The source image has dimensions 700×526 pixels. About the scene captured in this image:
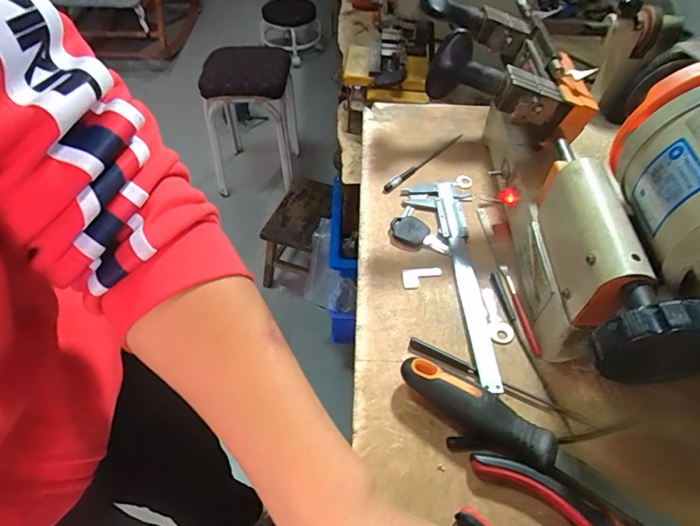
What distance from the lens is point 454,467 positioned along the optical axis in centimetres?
28.2

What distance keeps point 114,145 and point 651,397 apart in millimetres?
373

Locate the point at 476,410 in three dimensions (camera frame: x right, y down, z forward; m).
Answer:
(0.083, 0.097, 0.281)

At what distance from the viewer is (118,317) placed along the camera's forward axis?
21.8 centimetres

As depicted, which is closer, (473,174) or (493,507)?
(493,507)

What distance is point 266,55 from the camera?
4.781ft

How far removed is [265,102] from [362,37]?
49.3cm

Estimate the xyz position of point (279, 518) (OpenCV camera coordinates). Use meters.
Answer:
(-0.033, 0.120, 0.201)

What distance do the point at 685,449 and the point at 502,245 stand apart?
0.196m

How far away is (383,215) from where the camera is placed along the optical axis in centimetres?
42.5

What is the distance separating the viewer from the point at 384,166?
18.53 inches

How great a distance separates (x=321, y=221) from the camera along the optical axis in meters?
1.133

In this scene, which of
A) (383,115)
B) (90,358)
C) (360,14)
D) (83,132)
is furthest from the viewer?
(360,14)

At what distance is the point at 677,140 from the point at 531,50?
0.666 ft

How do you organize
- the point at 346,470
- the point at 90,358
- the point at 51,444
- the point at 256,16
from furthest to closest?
1. the point at 256,16
2. the point at 90,358
3. the point at 51,444
4. the point at 346,470

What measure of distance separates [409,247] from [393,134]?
180 millimetres

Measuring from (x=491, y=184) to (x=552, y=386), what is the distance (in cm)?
21.6

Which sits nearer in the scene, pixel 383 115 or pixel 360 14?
pixel 383 115

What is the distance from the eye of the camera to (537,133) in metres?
0.380

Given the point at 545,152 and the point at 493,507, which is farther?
the point at 545,152

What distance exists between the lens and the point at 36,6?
0.569ft

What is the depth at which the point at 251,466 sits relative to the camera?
0.208 meters

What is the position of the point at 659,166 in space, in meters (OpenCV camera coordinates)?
(0.187, -0.059, 0.259)
